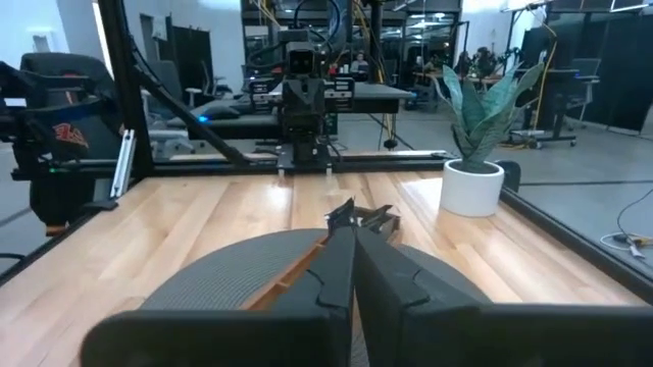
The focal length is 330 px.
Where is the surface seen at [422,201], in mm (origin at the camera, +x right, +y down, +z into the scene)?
(181, 28, 609)

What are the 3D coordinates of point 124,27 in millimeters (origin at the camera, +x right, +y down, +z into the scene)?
(-385, -307, 634)

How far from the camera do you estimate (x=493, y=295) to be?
365 millimetres

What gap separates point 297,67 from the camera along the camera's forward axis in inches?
22.54

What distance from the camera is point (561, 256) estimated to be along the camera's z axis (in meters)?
0.44

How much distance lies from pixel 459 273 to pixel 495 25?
17.995 ft

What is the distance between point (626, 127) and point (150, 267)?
20.415ft

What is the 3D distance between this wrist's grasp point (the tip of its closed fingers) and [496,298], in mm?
326

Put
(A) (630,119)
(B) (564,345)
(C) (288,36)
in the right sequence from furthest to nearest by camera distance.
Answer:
1. (A) (630,119)
2. (C) (288,36)
3. (B) (564,345)

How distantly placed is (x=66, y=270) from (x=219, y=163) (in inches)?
16.02

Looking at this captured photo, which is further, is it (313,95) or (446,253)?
(313,95)

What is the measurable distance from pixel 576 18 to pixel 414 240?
17.925 feet

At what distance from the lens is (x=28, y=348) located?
0.979ft

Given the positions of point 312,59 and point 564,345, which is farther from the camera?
point 312,59

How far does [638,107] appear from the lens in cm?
448.8

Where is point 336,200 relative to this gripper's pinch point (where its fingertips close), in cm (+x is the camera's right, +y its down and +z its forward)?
(1.1, 0.8, 50.6)

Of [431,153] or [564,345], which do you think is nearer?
[564,345]

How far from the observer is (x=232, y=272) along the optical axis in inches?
15.92

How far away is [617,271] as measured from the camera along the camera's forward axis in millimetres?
390

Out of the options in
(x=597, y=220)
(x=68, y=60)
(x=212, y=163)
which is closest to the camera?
(x=212, y=163)

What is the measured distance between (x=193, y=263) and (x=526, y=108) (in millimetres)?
4956

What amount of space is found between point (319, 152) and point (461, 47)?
198.40 inches

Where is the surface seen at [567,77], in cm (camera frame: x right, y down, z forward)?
(296.0, -131.6, 399.6)

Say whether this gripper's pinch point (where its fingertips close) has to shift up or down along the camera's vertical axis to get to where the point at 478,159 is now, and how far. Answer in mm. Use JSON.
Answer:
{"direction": "up", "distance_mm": 62}

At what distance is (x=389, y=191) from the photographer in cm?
65.9

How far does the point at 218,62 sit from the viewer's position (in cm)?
496.0

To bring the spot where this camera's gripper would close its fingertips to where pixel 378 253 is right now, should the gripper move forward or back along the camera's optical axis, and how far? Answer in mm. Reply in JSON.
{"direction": "back", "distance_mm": 25}
